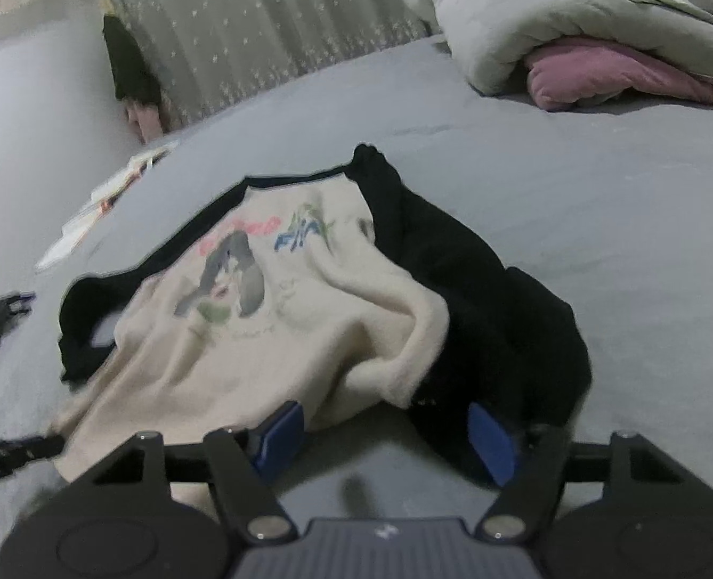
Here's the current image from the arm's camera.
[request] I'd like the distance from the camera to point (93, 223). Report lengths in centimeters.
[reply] 98.9
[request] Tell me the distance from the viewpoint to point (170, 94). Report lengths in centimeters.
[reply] 221.6
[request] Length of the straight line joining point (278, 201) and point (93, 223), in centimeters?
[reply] 91.4
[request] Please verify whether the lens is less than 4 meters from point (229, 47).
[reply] Yes
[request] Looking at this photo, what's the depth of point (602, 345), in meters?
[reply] 0.175
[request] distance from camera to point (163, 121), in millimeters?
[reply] 2202
